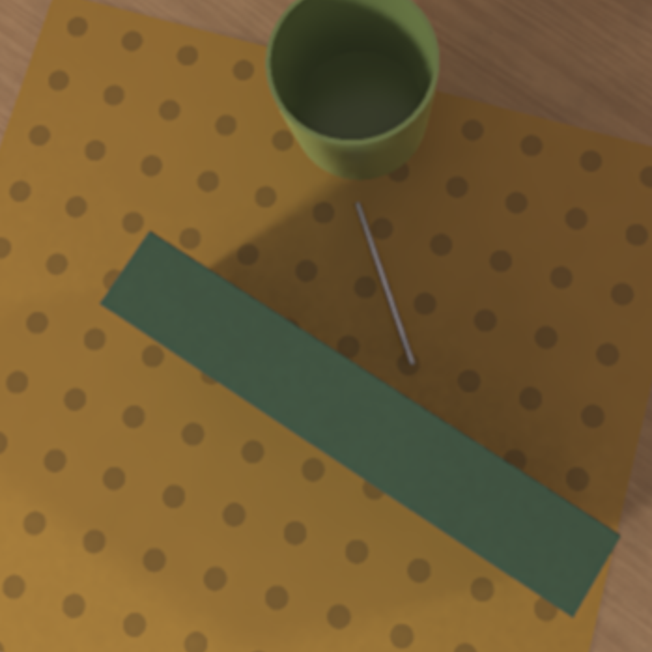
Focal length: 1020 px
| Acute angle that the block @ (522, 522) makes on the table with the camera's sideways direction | 33 degrees |
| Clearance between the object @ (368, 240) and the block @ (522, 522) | 0.013 m |
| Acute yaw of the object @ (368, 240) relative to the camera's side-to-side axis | 72 degrees |
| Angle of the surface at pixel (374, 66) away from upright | 90 degrees |
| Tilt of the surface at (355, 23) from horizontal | 87 degrees |
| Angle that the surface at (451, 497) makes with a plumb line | 90 degrees |
